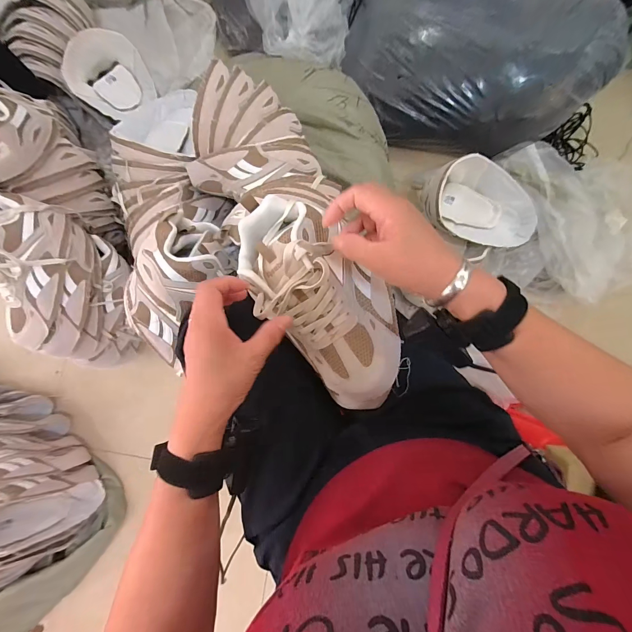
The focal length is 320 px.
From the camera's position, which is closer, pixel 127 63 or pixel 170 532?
pixel 170 532

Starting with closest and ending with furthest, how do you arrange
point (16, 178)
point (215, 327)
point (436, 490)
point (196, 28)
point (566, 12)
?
point (436, 490) < point (215, 327) < point (16, 178) < point (566, 12) < point (196, 28)

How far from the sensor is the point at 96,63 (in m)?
0.700

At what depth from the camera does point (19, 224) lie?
18.56 inches

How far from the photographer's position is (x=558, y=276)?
27.86 inches

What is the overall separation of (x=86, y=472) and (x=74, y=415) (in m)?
0.142

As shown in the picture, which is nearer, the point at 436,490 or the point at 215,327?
the point at 436,490

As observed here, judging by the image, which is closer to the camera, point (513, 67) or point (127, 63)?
point (513, 67)

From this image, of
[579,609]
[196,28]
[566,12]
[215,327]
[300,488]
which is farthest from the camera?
[196,28]

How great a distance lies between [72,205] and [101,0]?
0.621 metres

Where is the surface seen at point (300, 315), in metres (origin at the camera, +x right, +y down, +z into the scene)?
(-0.017, -0.001, 0.355)

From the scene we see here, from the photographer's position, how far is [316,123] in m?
0.602

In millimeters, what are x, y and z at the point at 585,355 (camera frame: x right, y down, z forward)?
(222, 32, 261)

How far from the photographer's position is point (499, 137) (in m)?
0.712

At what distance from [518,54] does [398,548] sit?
85.0 cm

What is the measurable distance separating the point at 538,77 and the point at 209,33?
2.568 ft

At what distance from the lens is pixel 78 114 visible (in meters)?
0.808

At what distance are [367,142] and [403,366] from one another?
17.98 inches

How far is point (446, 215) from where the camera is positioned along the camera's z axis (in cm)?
70.8

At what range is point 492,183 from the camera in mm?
668

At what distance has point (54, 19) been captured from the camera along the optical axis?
712mm

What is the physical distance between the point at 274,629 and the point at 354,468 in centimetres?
15.1

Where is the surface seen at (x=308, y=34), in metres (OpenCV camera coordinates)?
(-0.017, -0.632, 0.713)
